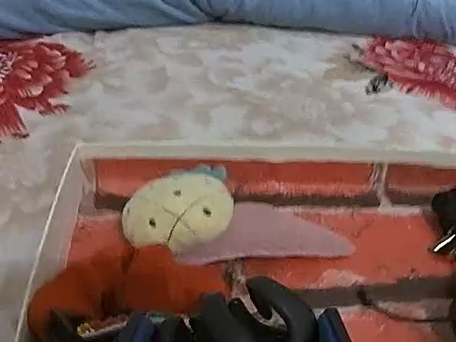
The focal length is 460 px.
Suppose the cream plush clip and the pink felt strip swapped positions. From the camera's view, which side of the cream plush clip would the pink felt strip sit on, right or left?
left
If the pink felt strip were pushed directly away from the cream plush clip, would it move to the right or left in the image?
right
